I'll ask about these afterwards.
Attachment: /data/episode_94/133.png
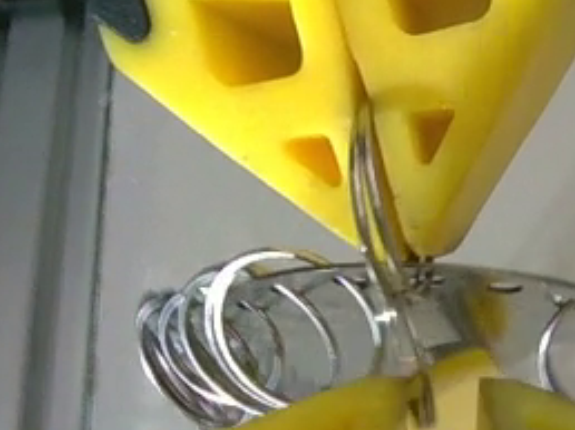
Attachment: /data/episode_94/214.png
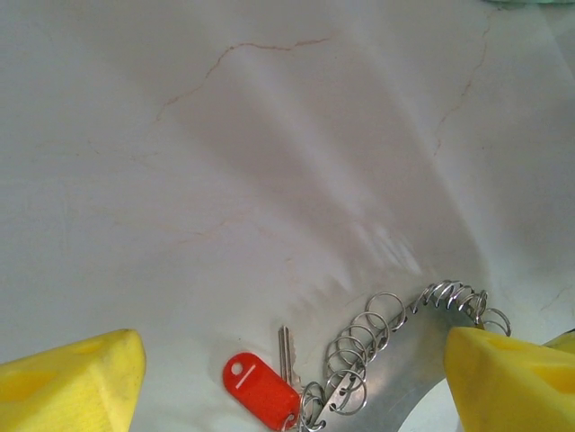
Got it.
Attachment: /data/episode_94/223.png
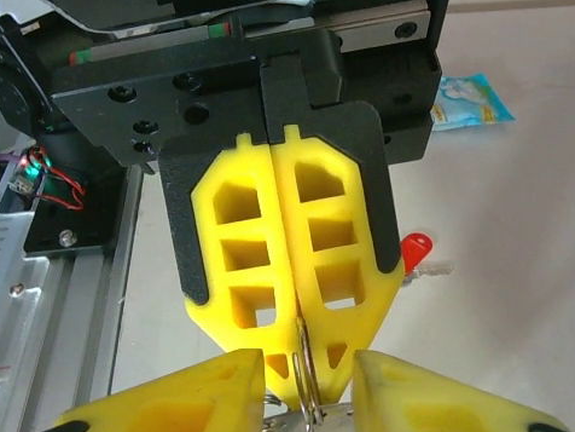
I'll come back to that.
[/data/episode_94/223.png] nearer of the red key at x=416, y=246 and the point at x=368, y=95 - the point at x=368, y=95
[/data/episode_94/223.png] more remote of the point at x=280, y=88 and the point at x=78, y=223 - the point at x=78, y=223
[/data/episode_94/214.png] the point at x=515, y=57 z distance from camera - 30.1 cm
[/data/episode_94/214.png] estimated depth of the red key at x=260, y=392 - 18.2 cm
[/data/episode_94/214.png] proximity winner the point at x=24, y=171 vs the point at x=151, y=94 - the point at x=24, y=171
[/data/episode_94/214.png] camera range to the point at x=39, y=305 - 15.7 cm
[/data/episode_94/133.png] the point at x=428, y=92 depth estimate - 8.7 cm
